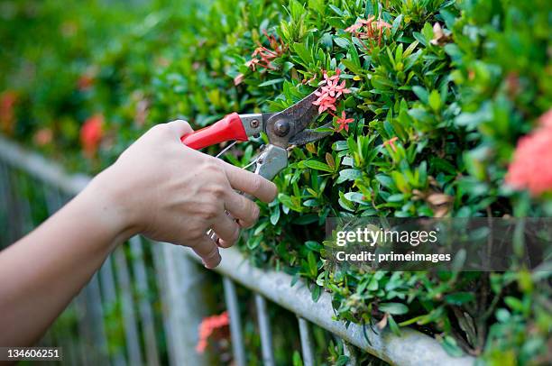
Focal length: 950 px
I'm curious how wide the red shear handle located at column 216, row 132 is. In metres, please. 0.016
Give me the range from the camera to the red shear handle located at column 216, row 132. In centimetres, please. 79.1
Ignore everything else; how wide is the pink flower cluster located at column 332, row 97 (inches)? 1.2
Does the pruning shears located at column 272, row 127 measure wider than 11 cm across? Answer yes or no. no
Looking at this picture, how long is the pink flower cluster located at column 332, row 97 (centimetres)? 4.9
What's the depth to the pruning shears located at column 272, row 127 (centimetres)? 79.1
